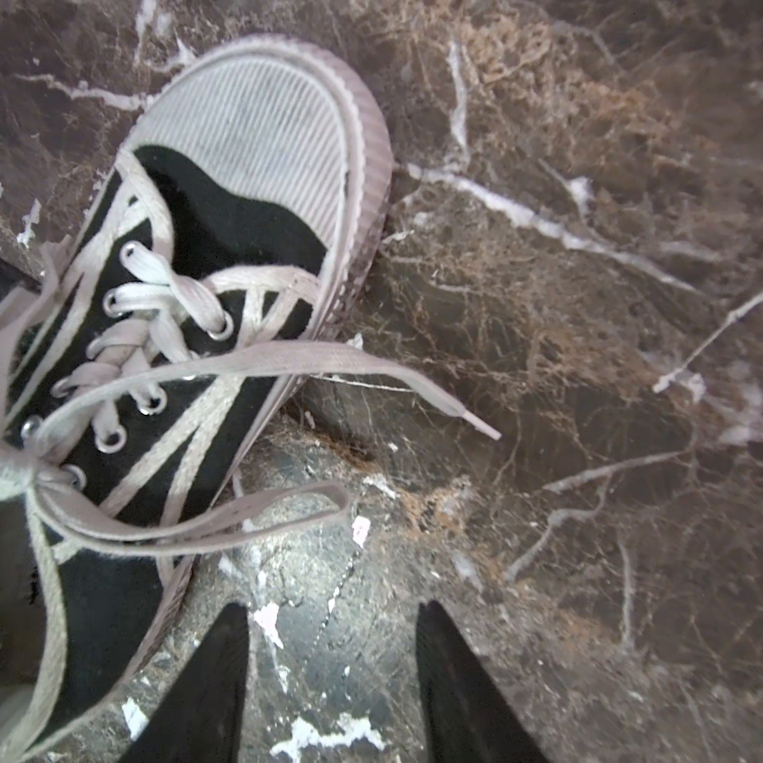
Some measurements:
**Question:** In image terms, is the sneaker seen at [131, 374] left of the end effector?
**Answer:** Yes.

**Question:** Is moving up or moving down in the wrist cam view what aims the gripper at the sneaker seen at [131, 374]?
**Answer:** Up.

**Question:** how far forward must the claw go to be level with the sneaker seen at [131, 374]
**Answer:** 5.2cm.

